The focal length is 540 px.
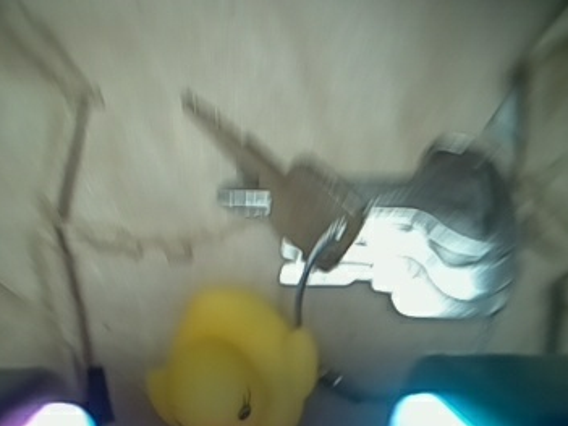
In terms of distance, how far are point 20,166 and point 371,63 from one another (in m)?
0.08

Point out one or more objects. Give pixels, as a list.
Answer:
- yellow duck (233, 378)

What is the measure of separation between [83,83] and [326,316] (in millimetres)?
77

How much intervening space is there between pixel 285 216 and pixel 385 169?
0.98 inches

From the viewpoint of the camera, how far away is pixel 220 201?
0.396 feet

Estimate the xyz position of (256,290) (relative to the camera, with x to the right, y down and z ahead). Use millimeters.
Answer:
(-6, 17, 121)

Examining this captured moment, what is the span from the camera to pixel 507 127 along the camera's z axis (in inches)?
4.93

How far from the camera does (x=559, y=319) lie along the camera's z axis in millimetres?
125

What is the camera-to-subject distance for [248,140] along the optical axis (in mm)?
122

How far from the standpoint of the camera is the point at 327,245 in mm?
122

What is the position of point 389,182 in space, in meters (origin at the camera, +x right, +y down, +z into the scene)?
(0.024, -0.007, 0.124)

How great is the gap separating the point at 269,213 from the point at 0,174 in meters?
0.06

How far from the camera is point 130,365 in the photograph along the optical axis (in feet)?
0.39

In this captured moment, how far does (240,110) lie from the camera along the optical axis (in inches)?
4.80

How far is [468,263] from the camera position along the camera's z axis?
0.407 ft
